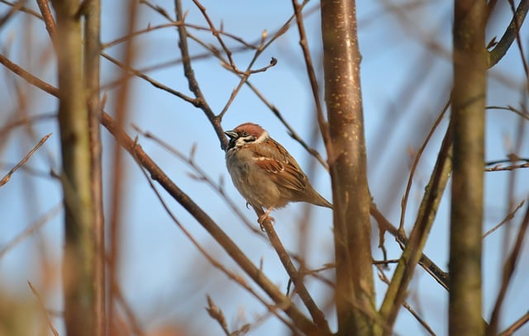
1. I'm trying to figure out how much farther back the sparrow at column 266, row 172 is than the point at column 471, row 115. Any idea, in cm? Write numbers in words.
forty-seven centimetres
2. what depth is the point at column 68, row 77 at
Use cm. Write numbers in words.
forty-six centimetres
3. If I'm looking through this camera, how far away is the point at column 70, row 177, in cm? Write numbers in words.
forty-six centimetres
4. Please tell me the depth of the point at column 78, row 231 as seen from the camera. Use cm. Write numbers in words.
forty-six centimetres
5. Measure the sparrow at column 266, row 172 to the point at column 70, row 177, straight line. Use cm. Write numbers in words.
fifty-two centimetres
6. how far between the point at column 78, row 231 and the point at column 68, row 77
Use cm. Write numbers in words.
seven centimetres
